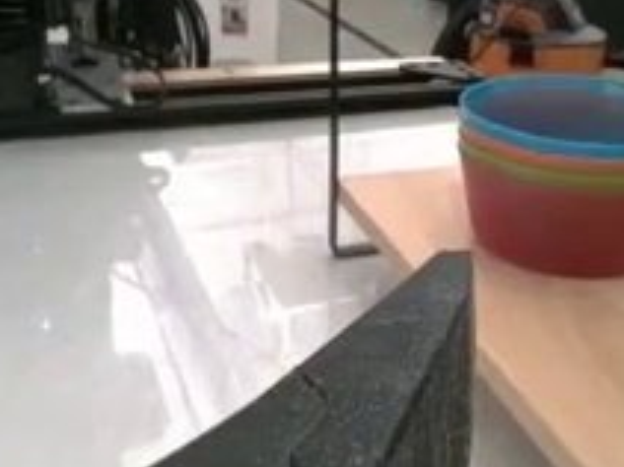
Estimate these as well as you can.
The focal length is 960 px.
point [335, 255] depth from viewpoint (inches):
22.3
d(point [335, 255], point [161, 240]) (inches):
4.0
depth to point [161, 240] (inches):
22.9
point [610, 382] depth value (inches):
13.7
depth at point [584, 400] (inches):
13.3
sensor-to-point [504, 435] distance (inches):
15.8
